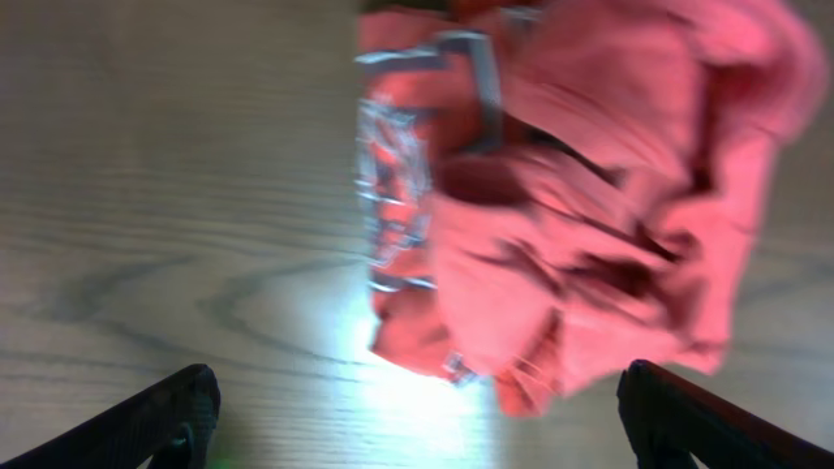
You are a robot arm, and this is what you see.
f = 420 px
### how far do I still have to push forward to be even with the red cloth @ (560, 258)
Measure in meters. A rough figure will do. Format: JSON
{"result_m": 0.09}

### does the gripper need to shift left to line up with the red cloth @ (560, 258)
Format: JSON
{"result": false}

